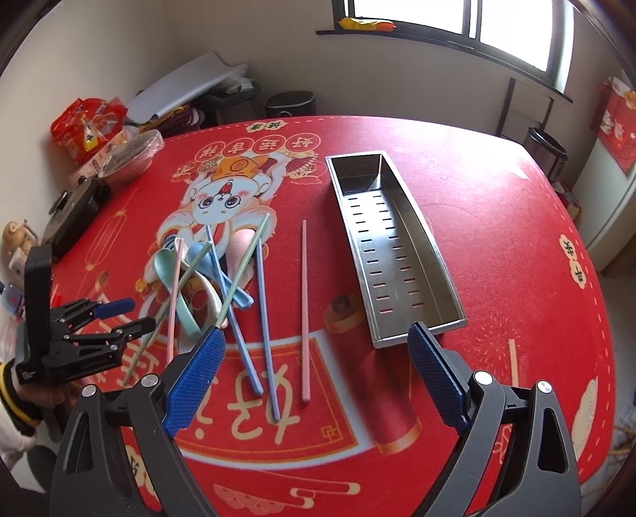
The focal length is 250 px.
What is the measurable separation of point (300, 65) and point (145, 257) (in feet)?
3.723

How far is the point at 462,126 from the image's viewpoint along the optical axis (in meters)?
1.030

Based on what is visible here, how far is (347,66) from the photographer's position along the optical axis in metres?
0.887

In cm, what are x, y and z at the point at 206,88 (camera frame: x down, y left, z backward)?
(-72.3, 44.5, -75.0)

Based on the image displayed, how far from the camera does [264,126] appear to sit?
20.39 inches

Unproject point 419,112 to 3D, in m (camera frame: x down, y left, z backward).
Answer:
(-0.802, -0.556, -1.031)

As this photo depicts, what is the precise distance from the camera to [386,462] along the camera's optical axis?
0.542ft

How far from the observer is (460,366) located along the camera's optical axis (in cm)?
8.0

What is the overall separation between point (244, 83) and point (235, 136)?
0.588 m

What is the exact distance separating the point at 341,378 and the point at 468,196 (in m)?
0.339

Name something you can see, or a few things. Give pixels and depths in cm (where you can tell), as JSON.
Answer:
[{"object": "red printed cloth", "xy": [516, 278], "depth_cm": 24.9}, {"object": "black box", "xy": [75, 214]}, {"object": "lone pink chopstick", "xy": [304, 310], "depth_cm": 25.5}, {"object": "slotted metal tray", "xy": [342, 206], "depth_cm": 28.4}, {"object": "plastic-wrapped bowl", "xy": [131, 159], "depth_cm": 41.4}]

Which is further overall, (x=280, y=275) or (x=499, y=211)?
(x=499, y=211)

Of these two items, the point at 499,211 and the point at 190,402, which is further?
the point at 499,211

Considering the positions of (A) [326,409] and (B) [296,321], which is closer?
(A) [326,409]

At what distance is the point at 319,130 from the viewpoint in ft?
1.565

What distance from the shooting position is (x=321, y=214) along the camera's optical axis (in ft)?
1.098

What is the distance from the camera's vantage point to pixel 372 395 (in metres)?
0.205

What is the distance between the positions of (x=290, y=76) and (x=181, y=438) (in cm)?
136.2
